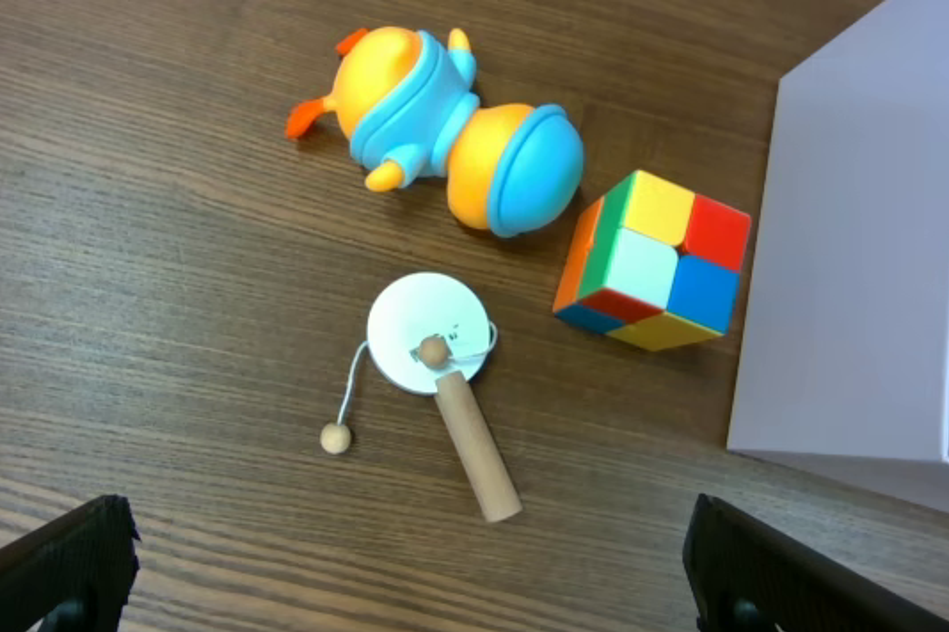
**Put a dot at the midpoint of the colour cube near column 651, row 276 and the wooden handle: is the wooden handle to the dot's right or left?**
left

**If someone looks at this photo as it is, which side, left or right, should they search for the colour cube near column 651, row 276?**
right

